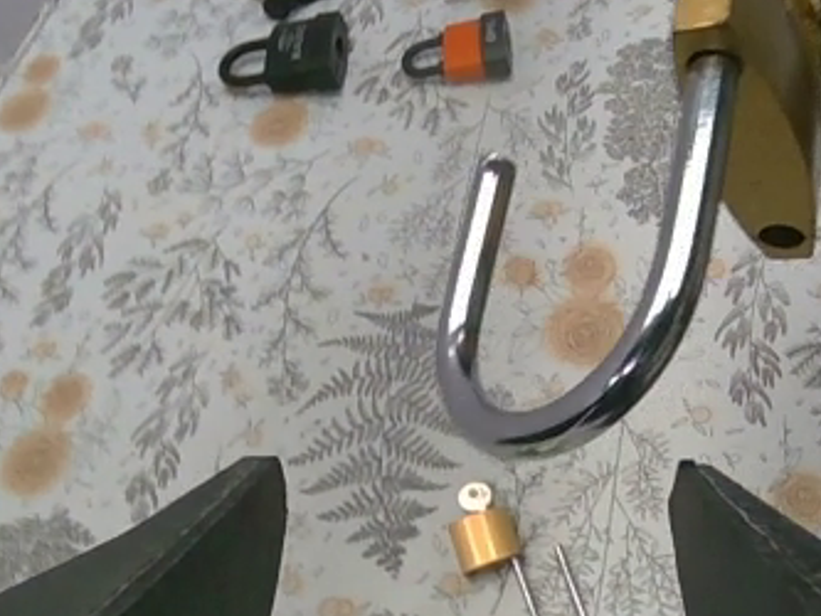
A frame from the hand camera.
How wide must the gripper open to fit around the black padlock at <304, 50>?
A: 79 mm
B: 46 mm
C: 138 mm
B

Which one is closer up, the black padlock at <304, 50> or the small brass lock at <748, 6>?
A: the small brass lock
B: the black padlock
A

